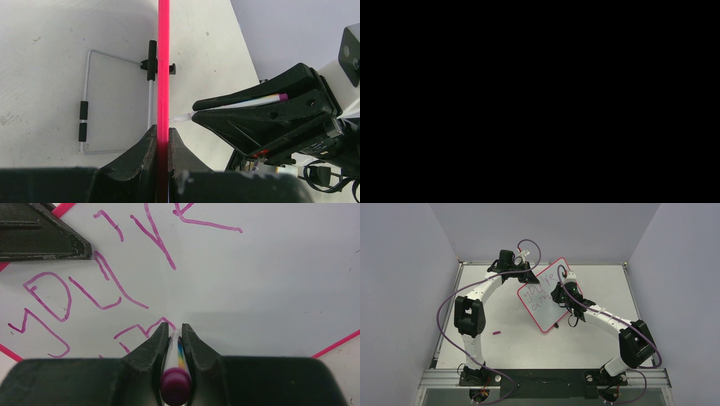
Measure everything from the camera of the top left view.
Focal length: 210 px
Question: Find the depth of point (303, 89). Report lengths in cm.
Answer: 21.5

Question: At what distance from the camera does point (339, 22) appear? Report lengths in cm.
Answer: 59.2

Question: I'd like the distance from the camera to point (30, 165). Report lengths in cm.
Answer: 24.3

